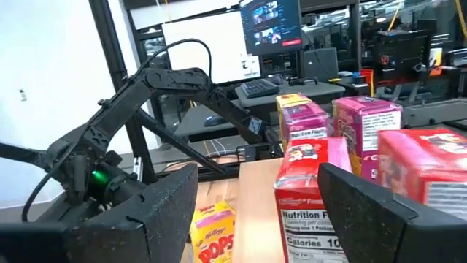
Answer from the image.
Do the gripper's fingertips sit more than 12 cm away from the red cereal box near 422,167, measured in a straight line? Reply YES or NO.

NO

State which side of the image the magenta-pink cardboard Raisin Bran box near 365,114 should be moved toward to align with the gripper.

left

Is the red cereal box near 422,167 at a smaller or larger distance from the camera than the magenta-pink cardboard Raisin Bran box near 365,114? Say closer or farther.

closer

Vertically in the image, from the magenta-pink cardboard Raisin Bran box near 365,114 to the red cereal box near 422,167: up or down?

down

